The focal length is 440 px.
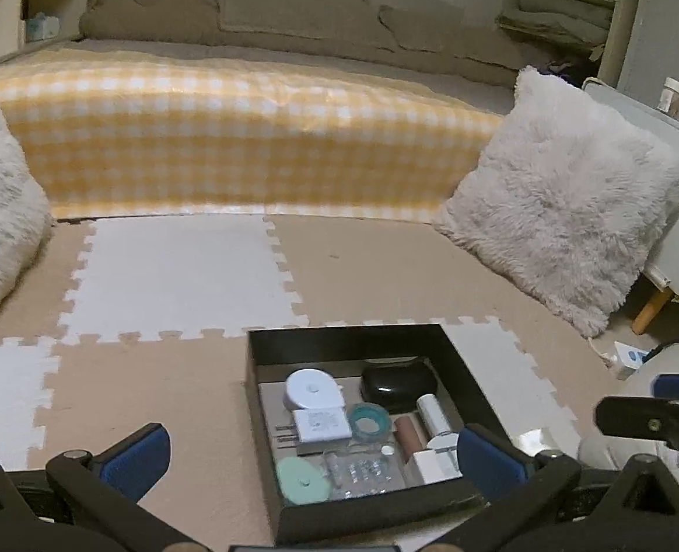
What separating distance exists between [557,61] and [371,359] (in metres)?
2.17

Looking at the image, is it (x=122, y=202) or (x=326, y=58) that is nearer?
(x=122, y=202)

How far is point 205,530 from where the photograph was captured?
27.8 centimetres

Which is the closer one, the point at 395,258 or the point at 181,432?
the point at 181,432

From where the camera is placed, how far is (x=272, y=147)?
642 mm

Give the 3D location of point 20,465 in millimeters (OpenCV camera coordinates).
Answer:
(-274, 155, 272)

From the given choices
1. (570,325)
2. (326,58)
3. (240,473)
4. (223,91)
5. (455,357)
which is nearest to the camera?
(240,473)

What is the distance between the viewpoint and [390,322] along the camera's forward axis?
0.54 meters

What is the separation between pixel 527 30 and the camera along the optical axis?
1839 millimetres

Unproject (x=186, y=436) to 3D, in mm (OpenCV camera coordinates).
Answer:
(-135, 139, 348)

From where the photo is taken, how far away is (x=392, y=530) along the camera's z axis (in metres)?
0.31

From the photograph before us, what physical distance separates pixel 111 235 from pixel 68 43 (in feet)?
3.30

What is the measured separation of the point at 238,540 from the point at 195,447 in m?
0.09

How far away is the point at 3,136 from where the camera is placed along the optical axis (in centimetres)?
43.5

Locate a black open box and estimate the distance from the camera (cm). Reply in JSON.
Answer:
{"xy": [350, 336], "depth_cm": 41.7}

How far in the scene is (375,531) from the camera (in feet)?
1.00

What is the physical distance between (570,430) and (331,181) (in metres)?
0.53

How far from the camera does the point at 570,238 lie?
0.61 m
